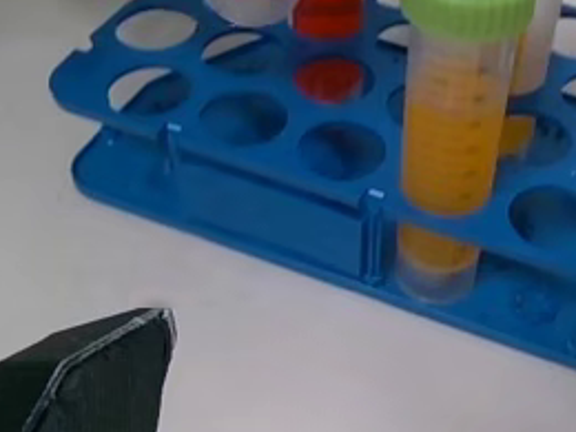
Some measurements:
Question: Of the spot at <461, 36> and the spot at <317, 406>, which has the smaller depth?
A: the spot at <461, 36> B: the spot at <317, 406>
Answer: A: the spot at <461, 36>

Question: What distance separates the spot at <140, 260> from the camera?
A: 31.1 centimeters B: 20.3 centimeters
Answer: A: 31.1 centimeters

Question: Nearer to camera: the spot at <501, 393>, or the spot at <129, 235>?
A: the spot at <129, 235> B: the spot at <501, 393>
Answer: B: the spot at <501, 393>

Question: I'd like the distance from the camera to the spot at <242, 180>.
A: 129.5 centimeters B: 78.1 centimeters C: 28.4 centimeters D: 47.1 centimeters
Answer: C: 28.4 centimeters

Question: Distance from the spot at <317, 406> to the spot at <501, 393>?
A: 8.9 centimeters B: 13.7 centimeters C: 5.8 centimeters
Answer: C: 5.8 centimeters

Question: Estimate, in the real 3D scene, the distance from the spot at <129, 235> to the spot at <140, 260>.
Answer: 1.3 centimeters.

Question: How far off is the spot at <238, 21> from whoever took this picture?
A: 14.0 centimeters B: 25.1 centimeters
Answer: B: 25.1 centimeters

